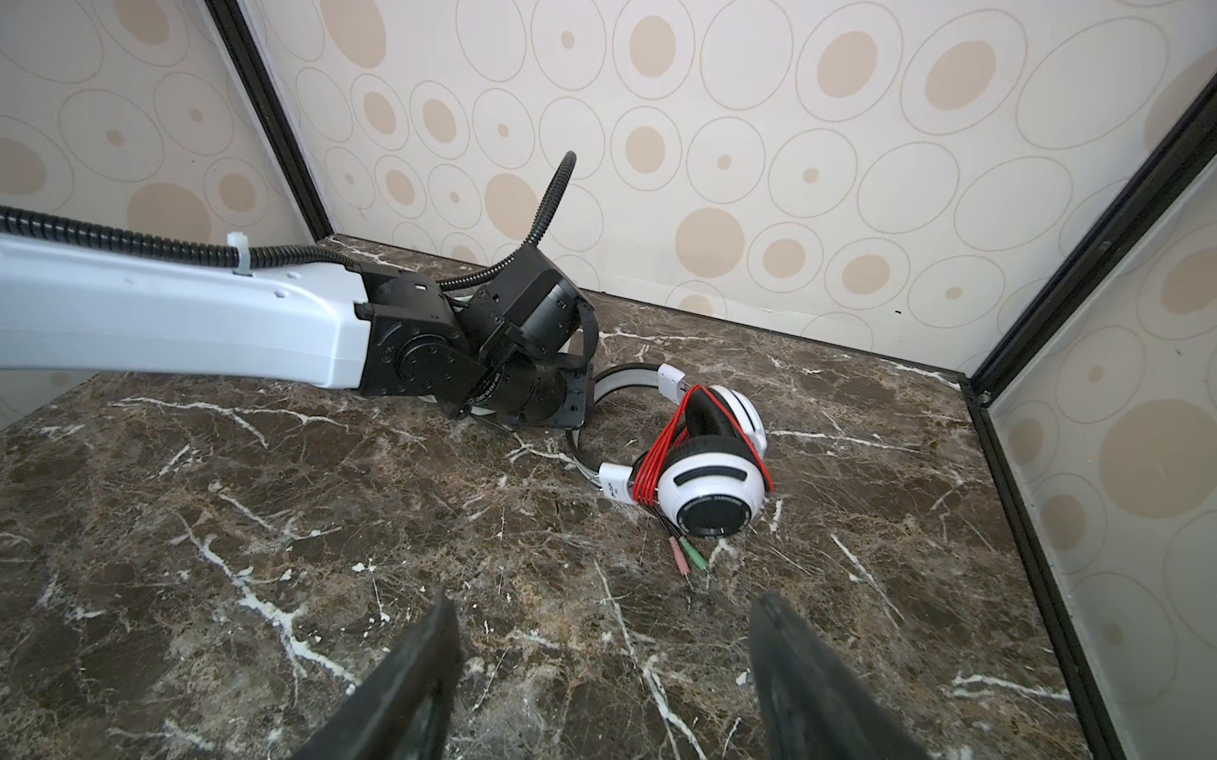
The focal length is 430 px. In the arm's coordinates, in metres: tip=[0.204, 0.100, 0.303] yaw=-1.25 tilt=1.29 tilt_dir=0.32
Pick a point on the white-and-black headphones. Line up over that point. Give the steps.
White-and-black headphones: pixel (712, 486)
Spot straight below the gripper: below the image
Gap right in the image ≈ 0.094 m
Gap up in the image ≈ 0.171 m
Image right, in the arm's axes = (cos(yaw), sin(yaw)) = (cos(-1.25), sin(-1.25)) = (0.315, -0.949)
Image up, in the arm's axes = (-sin(yaw), cos(yaw)) = (0.949, 0.315)
Move = gap right * image right + gap up * image up = 0.094 * (0.315, -0.949) + 0.171 * (0.949, 0.315) = (0.192, -0.035) m
Goal = tip + move = (0.204, 0.100) + (0.192, -0.035) = (0.396, 0.065) m
Distance to move = sqrt(0.192^2 + (-0.035)^2) = 0.195 m
Lined up to begin with (within 0.02 m)? 0.195 >= 0.02, so no
